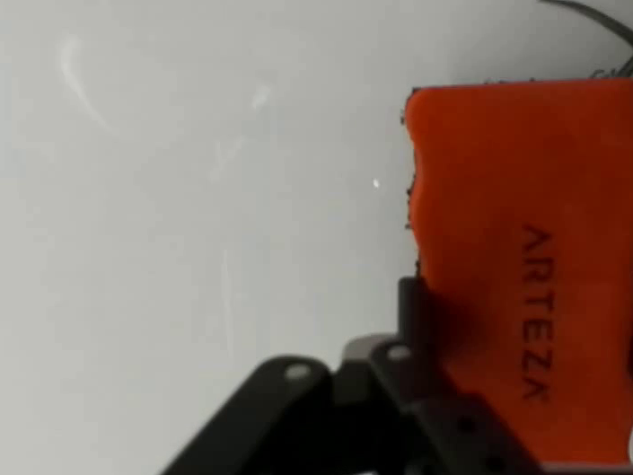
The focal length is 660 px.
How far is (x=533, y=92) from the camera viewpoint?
0.142m

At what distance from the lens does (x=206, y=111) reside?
0.654 ft

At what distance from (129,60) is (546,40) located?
119 millimetres

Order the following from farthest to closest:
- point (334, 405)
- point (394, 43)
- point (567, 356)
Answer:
point (394, 43) → point (567, 356) → point (334, 405)

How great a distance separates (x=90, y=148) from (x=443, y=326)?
12.1 centimetres

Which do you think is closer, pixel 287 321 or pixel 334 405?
pixel 334 405

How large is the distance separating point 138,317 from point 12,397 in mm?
53

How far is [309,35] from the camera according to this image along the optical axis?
0.189 metres

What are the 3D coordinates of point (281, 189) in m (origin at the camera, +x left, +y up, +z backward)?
(0.010, 0.015, -0.201)

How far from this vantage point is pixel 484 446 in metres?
0.089

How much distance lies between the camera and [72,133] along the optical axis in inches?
8.17

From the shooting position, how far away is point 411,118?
15.0 centimetres

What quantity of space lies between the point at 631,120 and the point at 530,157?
24mm

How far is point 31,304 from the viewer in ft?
0.729

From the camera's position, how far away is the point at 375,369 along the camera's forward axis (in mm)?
119

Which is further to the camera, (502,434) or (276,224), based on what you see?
(276,224)

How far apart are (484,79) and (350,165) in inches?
1.80

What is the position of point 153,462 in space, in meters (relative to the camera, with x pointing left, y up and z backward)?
(0.054, -0.076, -0.230)

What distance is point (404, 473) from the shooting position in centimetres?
10.5

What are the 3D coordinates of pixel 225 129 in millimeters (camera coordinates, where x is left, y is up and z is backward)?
(26, 32, -199)

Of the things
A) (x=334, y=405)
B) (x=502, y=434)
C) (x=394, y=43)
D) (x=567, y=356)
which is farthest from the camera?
(x=394, y=43)

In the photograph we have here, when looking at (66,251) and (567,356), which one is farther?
(66,251)

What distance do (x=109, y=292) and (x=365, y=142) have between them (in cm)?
9.4
